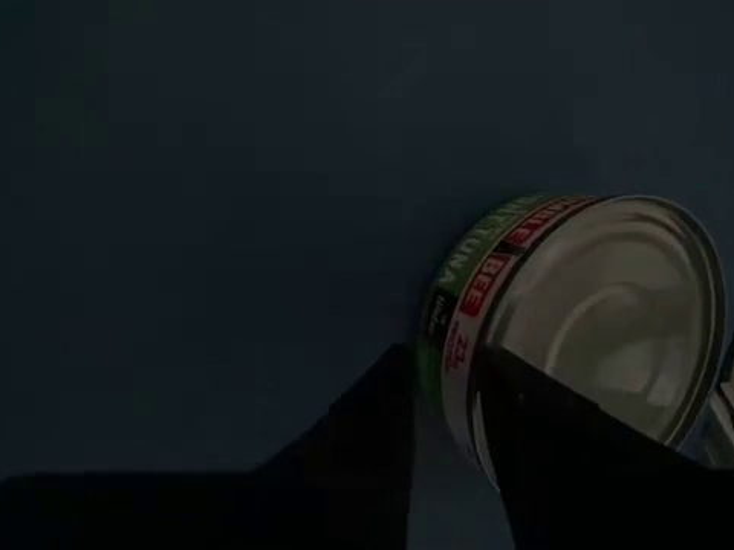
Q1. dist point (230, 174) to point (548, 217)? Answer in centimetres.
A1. 7.0 cm.

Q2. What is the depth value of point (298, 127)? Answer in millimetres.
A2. 111 mm.

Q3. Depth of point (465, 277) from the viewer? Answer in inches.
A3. 4.5 in.

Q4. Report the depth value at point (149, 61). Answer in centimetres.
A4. 9.8 cm.

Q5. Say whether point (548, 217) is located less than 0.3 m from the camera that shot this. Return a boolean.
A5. True

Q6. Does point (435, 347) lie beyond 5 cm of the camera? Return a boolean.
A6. True

